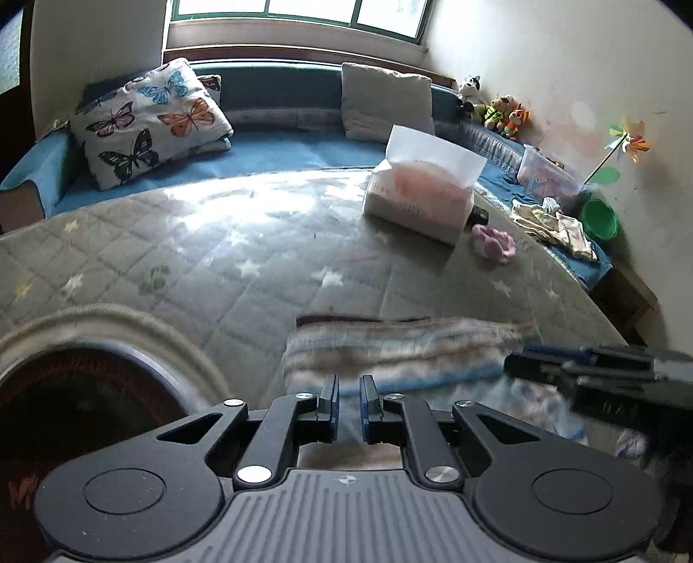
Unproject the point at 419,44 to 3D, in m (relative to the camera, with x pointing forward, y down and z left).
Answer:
(2.087, -2.255, -0.604)

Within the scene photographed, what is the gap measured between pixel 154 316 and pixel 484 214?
0.429 meters

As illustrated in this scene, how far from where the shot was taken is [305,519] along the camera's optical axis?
1.93 inches

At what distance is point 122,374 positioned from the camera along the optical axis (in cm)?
18.7

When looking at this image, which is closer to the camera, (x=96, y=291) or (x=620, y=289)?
(x=96, y=291)

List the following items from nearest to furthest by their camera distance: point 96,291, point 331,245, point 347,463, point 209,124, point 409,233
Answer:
point 347,463 → point 96,291 → point 331,245 → point 409,233 → point 209,124

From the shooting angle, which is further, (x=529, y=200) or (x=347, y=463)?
(x=529, y=200)

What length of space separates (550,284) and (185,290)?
42.5 centimetres

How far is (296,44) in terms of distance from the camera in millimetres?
1712

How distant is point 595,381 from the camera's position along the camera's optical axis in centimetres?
13.1

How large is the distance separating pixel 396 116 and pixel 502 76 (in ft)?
3.020

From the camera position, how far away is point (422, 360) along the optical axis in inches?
8.02

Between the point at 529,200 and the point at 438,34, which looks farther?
the point at 438,34

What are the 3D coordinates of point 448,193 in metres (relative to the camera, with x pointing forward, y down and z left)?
(0.344, -0.126, -0.113)

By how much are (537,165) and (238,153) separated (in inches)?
59.70

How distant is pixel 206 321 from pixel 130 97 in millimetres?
1326

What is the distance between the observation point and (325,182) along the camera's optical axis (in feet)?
1.383

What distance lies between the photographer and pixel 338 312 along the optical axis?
265mm

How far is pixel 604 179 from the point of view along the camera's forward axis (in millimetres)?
1176

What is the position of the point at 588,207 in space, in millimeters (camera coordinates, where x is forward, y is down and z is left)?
(1316, -512, -1272)

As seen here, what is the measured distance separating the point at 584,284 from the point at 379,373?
130.8 centimetres

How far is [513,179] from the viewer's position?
156.3 cm

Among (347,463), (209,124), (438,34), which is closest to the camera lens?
(347,463)
